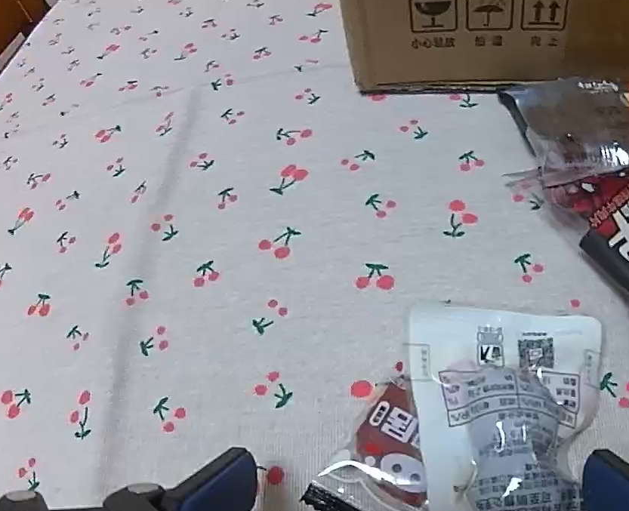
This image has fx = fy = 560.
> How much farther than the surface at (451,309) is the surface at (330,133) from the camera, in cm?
About 8.2 cm further away.
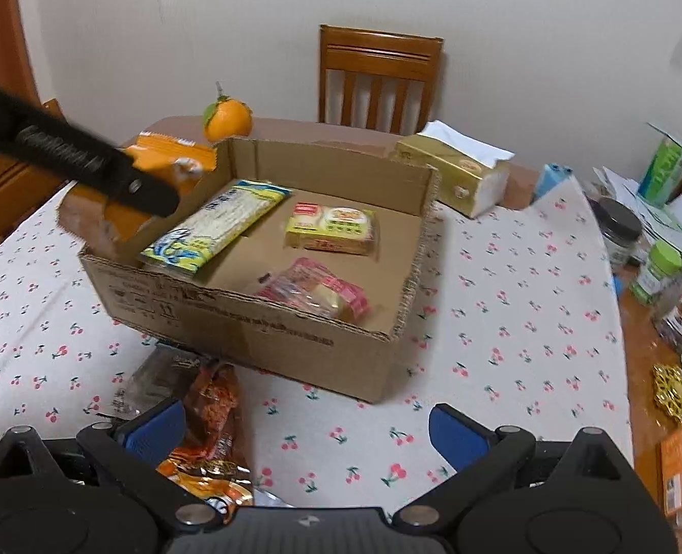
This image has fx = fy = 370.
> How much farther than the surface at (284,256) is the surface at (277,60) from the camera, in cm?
About 82.8 cm further away.
